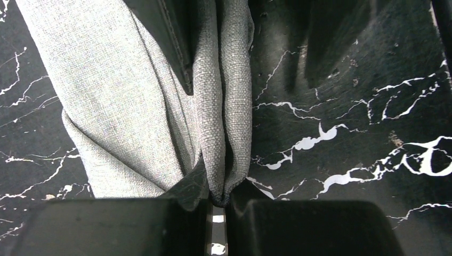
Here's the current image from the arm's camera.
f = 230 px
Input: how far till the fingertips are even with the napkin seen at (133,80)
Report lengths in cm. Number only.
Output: 4.4
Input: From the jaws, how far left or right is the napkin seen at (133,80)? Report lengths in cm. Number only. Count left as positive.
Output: 5.8
